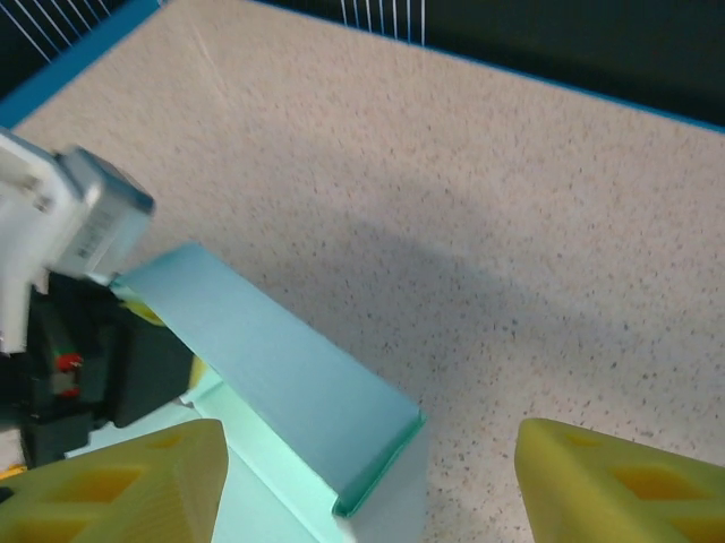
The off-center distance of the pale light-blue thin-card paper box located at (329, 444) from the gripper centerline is 12 millimeters to the left.
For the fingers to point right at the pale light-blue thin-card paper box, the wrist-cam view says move down.
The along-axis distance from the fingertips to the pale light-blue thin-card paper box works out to 32 millimeters.
